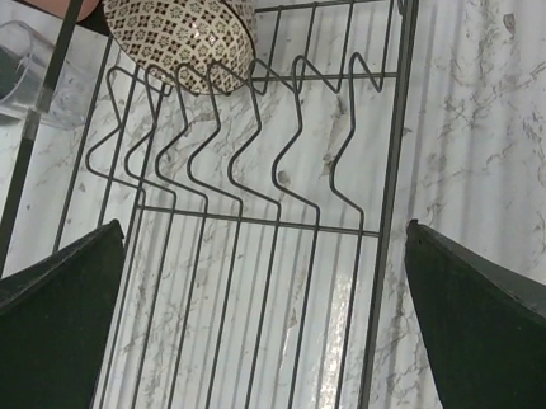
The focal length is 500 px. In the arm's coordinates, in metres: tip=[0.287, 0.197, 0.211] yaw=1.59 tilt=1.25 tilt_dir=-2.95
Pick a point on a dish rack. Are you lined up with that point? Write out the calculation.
Dish rack: pixel (259, 381)
Going straight down, the gripper lands at: (407, 292)
Error right in the image ~ -0.107 m
Error up in the image ~ -0.055 m
Image right, in the arm's axes = (cos(yaw), sin(yaw)) = (cos(1.59), sin(1.59)) = (-0.019, 1.000)
Image up, in the arm's axes = (-sin(yaw), cos(yaw)) = (-1.000, -0.019)
Move = error right * image right + error up * image up = -0.107 * (-0.019, 1.000) + (-0.055) * (-1.000, -0.019) = (0.057, -0.106) m
Target = tip + move = (0.287, 0.197) + (0.057, -0.106) = (0.344, 0.091) m
Distance to move = sqrt(0.057**2 + (-0.106)**2) = 0.120 m
Lined up (within 0.02 m)? 0.120 >= 0.02, so no
